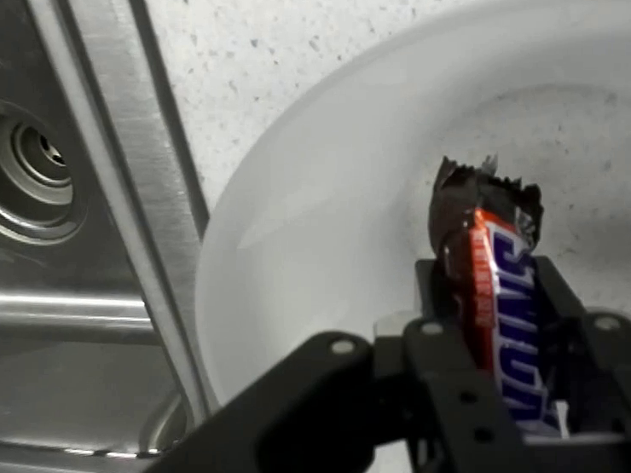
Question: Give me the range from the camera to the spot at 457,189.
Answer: Roughly 16.3 cm.

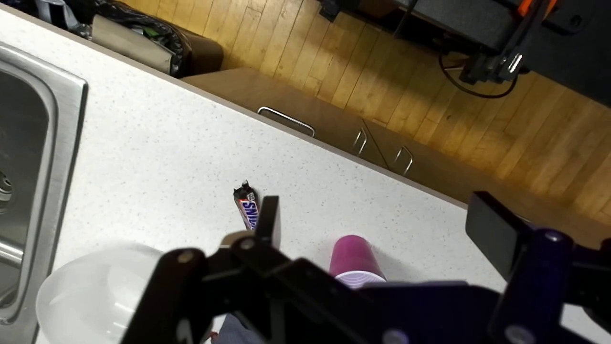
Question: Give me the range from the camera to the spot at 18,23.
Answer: Roughly 43.5 cm.

